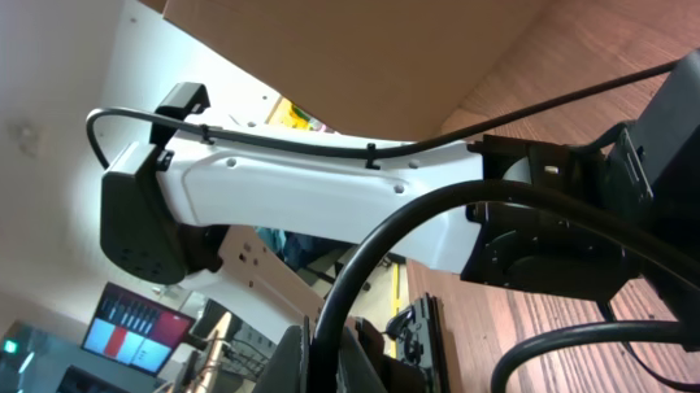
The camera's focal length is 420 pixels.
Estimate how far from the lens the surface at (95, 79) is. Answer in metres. 2.408 m
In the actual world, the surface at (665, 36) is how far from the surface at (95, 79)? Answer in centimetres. 274.0 cm
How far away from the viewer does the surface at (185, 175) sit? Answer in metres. 0.233 m
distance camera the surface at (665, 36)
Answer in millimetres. 482 mm
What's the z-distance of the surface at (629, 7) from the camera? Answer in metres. 0.556 m
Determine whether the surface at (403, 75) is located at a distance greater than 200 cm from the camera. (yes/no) no
